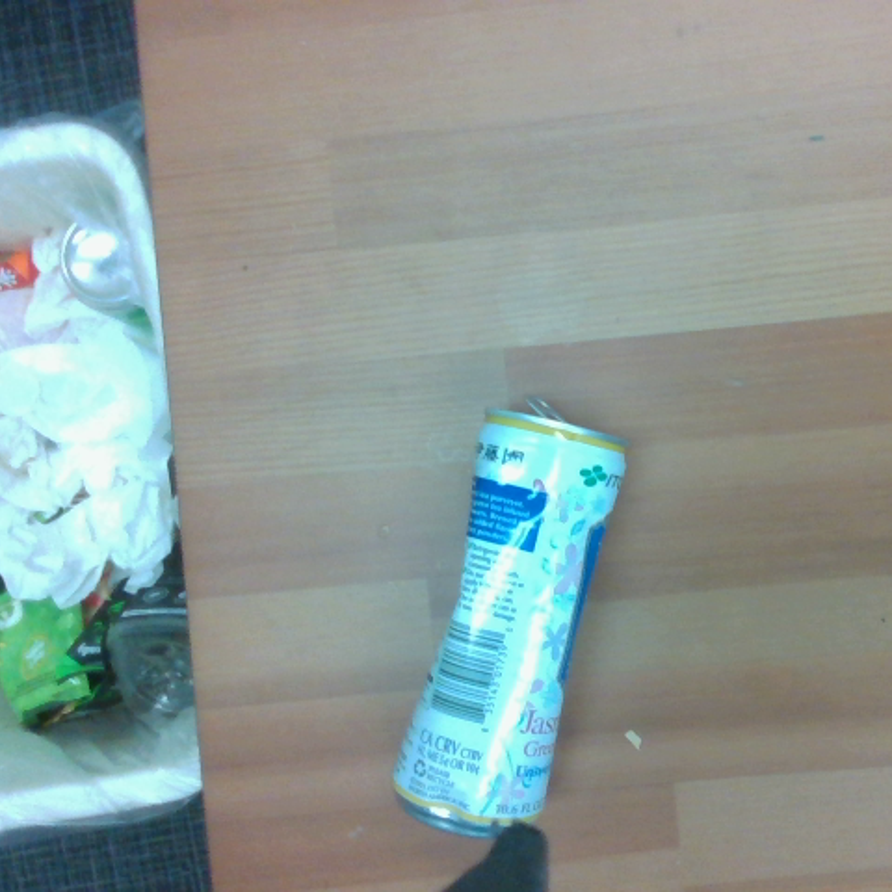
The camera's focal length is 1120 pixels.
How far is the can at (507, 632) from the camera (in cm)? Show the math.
True span ≈ 14.1 cm
Opposite edges: (458, 831), (561, 416)
Span in pixels = √((561 - 458)² + (831 - 416)²) = 428 px
Distance = focal length · true span / span in pixels = 1120 · 14.1 / 428 = 36.9 cm
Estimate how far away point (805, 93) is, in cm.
43.0
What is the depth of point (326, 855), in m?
0.421
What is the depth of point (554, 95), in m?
0.431
